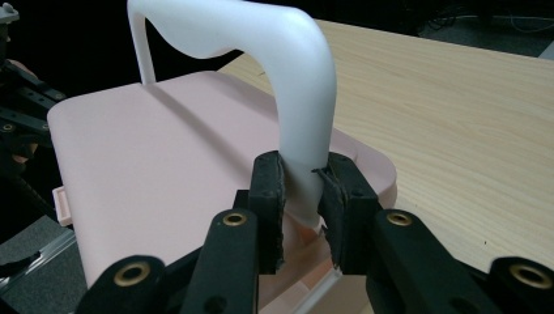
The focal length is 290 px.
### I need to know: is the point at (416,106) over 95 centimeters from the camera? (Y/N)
N

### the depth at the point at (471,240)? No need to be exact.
26 centimeters

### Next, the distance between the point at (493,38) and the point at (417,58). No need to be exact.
141 centimeters

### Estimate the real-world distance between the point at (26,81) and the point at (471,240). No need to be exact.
42 centimeters

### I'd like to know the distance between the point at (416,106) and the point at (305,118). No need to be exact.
36 centimeters

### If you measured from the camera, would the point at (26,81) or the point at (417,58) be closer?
the point at (26,81)

